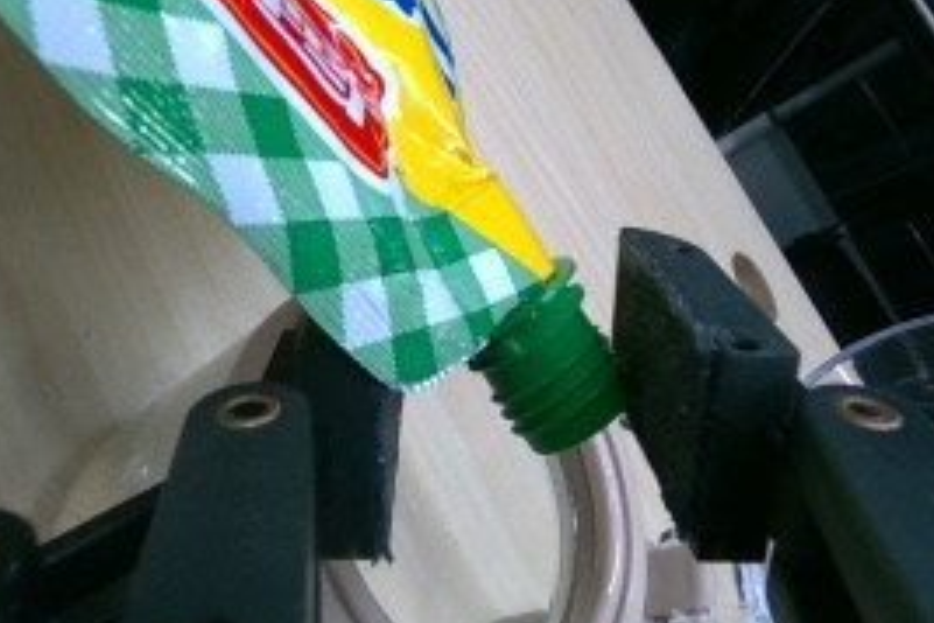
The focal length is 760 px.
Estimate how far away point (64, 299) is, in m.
0.183
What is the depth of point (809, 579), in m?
0.073
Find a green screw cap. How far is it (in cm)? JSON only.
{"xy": [554, 369], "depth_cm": 9.5}
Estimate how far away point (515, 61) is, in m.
0.404
